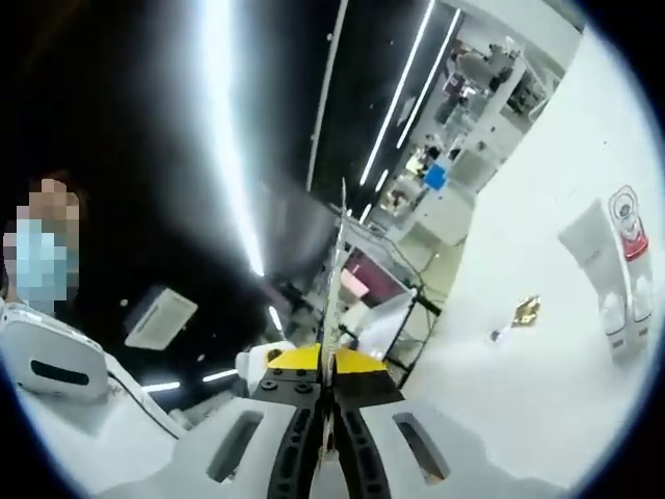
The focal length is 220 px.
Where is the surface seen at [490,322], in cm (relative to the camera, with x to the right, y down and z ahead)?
(36.5, 16.3, 37.8)

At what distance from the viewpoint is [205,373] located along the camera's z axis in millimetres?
4096

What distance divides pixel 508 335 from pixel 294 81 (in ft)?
9.386

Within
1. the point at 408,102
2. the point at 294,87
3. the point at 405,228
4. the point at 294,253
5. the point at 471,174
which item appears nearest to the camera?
the point at 294,253

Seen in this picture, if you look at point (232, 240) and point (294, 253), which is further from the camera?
point (232, 240)

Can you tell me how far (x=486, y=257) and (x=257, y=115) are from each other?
8.243ft

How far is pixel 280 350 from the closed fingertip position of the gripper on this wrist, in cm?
14.3

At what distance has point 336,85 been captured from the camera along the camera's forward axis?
103.73 inches

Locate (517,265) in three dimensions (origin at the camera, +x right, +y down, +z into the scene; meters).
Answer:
(0.455, 0.036, 0.386)

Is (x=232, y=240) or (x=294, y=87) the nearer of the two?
(x=294, y=87)

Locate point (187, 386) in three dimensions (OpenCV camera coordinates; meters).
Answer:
(-3.258, 3.128, 3.588)

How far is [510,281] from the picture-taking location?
1.275 ft

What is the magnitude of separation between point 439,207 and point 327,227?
7.820 ft

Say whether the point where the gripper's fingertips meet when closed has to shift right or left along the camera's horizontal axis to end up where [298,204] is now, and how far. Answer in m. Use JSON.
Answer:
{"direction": "left", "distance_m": 0.099}

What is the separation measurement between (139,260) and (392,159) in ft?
17.196

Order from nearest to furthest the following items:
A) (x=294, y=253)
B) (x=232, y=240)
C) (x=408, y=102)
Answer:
(x=294, y=253) → (x=232, y=240) → (x=408, y=102)

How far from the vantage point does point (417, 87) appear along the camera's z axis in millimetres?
3617

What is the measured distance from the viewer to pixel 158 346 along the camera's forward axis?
216.1 cm

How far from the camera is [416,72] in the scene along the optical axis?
332.9 centimetres

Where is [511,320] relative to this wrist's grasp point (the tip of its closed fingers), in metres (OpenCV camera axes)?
(0.356, 0.086, 0.185)

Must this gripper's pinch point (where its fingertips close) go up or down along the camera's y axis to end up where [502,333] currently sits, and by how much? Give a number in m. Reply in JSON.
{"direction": "down", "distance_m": 0.112}

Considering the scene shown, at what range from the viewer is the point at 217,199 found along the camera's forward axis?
2.229 m

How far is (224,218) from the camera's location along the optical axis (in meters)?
2.510

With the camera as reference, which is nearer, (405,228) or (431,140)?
(405,228)

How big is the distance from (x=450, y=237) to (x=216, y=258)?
3.244 m

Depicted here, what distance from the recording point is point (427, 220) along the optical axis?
9.085ft

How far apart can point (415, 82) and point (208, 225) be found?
4916 millimetres
